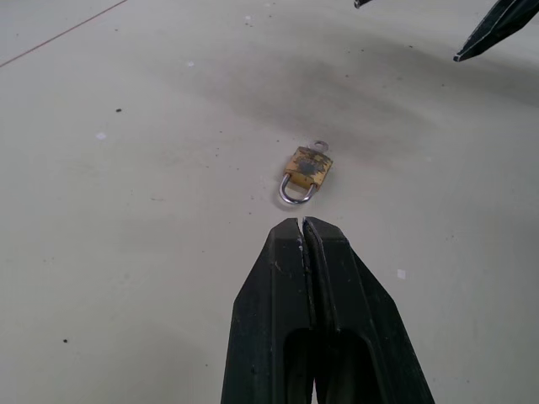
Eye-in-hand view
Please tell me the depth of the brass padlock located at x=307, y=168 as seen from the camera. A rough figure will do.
It's 0.19 m away.

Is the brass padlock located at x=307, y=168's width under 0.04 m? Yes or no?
Yes.

